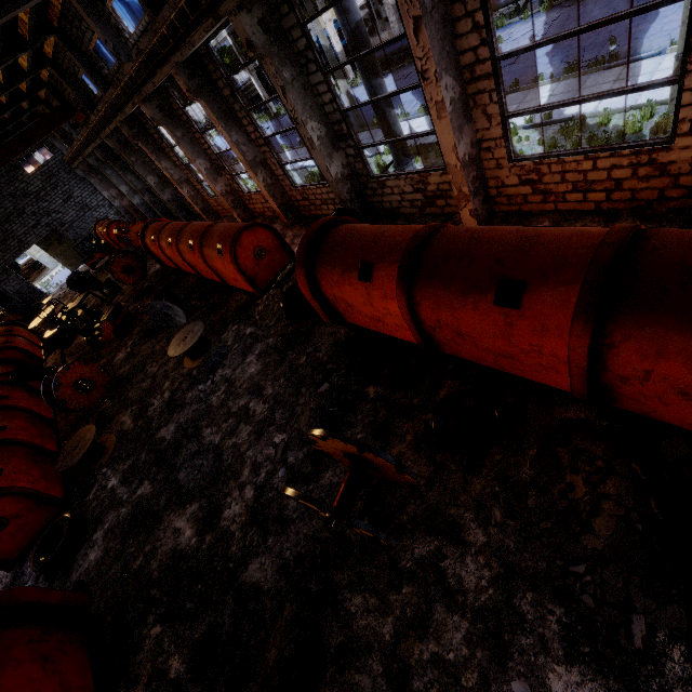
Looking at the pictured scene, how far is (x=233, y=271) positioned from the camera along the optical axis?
12594 millimetres

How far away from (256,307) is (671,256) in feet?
36.2

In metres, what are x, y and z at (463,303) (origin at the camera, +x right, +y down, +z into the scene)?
(1.92, -0.70, 5.67)

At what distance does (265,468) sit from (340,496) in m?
3.02

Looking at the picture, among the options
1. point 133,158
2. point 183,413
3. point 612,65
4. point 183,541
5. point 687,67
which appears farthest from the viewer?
point 133,158

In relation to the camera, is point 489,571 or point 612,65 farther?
point 612,65

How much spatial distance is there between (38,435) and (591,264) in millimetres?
17467

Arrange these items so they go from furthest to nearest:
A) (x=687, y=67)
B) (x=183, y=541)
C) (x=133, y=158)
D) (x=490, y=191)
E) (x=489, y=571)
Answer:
1. (x=133, y=158)
2. (x=490, y=191)
3. (x=183, y=541)
4. (x=687, y=67)
5. (x=489, y=571)

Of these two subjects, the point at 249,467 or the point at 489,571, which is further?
the point at 249,467

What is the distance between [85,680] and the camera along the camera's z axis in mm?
6371

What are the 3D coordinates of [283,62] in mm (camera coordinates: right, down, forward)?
(-1626, -7421, 9047)

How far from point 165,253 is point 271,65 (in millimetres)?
12108

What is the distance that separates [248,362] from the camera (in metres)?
10.7

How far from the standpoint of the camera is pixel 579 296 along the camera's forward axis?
14.4 feet

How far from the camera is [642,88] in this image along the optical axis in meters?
5.68

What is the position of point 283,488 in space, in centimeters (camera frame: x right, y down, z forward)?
(-89, 203, 495)

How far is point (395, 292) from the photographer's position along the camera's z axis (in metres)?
6.73

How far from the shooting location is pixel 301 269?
859 centimetres

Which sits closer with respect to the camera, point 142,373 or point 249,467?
point 249,467

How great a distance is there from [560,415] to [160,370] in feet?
42.2

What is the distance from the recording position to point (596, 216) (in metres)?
7.52

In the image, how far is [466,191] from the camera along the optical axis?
8.34m

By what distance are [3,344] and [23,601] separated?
20.0 m
